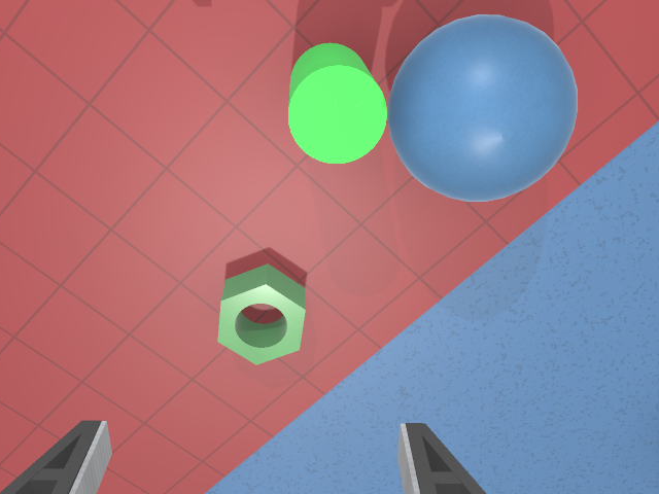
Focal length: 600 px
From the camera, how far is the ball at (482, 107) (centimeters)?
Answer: 19.2 cm
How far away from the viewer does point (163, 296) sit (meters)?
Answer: 0.290 m
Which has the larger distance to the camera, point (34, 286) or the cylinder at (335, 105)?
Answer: Point (34, 286)
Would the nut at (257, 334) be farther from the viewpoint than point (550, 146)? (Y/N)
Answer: Y
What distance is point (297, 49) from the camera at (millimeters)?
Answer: 243 mm
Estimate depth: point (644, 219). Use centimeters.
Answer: 28.5 cm
